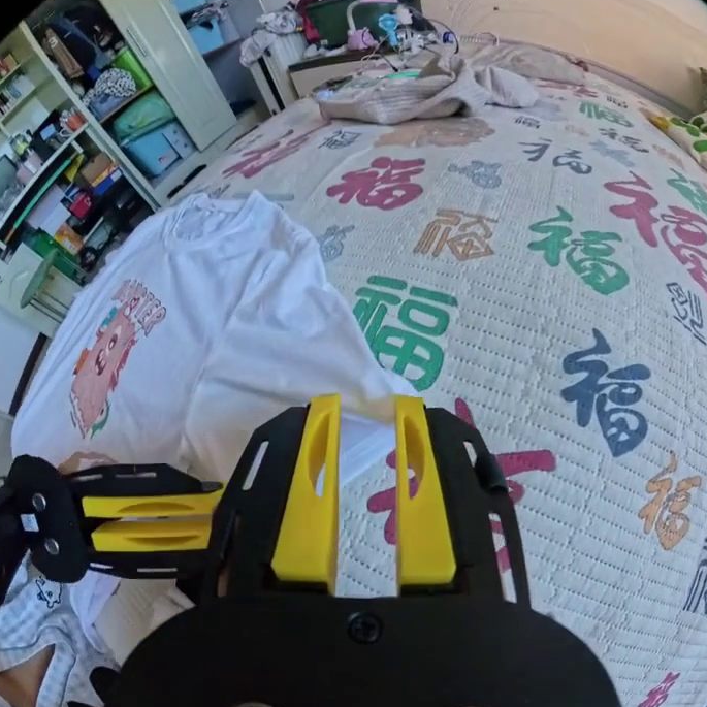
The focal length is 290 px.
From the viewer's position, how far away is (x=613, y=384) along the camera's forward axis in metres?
0.183

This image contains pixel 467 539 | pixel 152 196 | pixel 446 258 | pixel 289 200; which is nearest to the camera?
pixel 467 539

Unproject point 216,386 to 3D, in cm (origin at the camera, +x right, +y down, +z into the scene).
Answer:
(-14.5, 3.1, 28.5)

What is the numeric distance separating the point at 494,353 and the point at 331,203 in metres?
0.305

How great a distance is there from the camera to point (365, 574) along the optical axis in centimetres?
17.9

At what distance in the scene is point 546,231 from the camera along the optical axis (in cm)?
27.3

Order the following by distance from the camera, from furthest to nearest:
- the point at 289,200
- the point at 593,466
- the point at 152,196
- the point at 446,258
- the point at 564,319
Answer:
1. the point at 152,196
2. the point at 289,200
3. the point at 446,258
4. the point at 564,319
5. the point at 593,466

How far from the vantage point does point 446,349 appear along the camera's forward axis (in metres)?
0.242

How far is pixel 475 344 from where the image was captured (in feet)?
0.772

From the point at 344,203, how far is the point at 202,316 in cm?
23.8

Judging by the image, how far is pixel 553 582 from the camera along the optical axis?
0.138m

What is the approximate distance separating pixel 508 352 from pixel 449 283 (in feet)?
0.287

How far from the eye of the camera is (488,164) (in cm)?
35.7

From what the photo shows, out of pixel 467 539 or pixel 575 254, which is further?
pixel 575 254

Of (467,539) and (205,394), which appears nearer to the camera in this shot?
(467,539)

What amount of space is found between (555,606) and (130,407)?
1.678 ft

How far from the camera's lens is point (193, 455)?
0.846ft

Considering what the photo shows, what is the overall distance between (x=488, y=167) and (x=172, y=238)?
54.2cm

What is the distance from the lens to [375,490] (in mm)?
209

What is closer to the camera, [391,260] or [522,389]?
[522,389]

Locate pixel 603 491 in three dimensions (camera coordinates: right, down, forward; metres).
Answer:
(0.195, 0.099, 0.155)

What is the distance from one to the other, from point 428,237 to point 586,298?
0.573 ft

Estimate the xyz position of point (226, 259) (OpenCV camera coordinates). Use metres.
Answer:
(-0.178, -0.136, 0.384)
